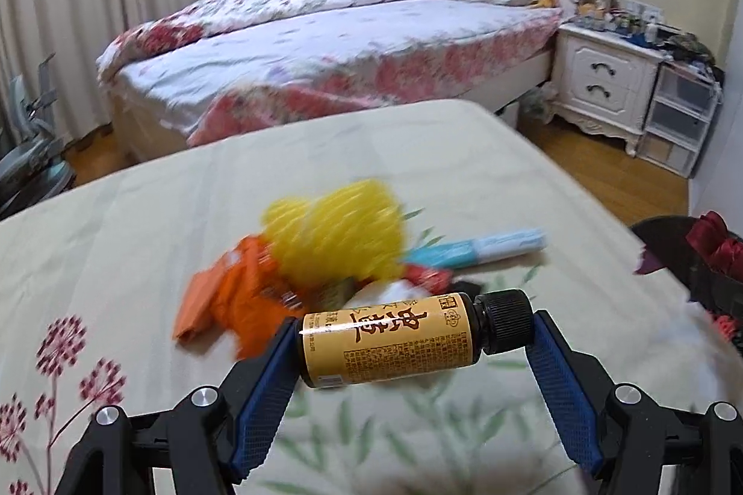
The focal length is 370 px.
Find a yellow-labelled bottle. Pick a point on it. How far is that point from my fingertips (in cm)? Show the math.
Where the fingertips would meet: pixel (414, 324), depth ~ 13.1 cm
Yellow-labelled bottle: pixel (392, 348), depth ~ 9.9 cm
Ahead = object depth - fingertip depth = 9.9 - 13.1 = -3.2 cm
Right of the fingertips ~ -0.6 cm
Down from the fingertips ~ -0.1 cm
Distance = sqrt(ahead**2 + right**2 + down**2) = sqrt((-3.2)**2 + (-0.6)**2 + (-0.1)**2) = 3.3 cm
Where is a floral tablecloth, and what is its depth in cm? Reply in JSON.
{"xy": [109, 244], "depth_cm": 23.9}
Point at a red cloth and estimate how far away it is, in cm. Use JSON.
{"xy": [724, 250], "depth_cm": 15.0}
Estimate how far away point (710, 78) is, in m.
1.191
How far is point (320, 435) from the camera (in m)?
0.147
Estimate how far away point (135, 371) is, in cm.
15.8
